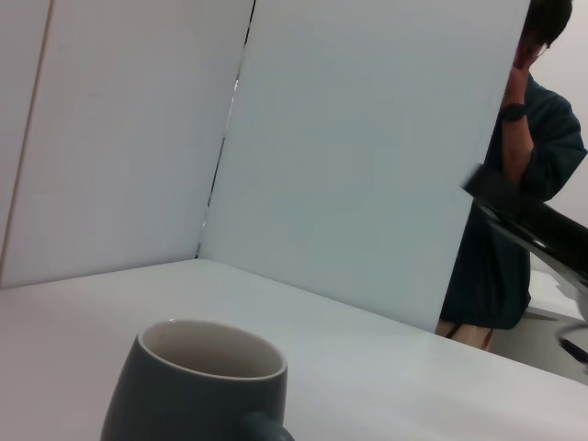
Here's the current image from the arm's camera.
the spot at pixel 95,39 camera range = 0.580 meters
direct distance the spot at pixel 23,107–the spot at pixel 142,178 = 0.210 meters
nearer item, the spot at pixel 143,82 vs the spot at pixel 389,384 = the spot at pixel 389,384
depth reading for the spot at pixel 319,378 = 0.524 meters
